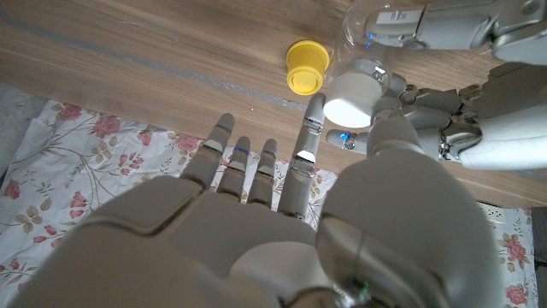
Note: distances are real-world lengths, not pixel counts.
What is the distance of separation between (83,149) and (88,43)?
0.31 meters

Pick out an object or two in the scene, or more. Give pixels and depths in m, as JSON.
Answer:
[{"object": "yellow cup", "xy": [307, 66], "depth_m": 0.216}]

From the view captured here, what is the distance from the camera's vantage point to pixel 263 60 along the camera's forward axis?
258mm

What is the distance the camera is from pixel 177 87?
1.125 ft

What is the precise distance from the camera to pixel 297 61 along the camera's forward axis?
0.22 meters

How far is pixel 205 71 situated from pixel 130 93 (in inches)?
8.22

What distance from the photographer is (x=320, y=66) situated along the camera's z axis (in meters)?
0.22

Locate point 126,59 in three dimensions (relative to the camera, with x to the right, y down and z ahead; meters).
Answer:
(-0.238, -0.148, 0.300)

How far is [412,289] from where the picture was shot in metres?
0.04

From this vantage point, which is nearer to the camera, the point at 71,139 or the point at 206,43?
the point at 206,43

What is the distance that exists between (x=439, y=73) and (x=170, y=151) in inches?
22.72

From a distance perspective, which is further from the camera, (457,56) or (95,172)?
(95,172)

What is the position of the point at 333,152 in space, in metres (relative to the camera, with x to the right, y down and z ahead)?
(0.141, -0.018, 0.473)

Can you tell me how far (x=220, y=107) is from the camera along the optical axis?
1.242ft

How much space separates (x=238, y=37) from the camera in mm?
233

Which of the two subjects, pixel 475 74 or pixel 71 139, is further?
pixel 71 139

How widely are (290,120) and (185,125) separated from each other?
0.908 feet

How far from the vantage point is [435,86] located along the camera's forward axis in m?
0.25
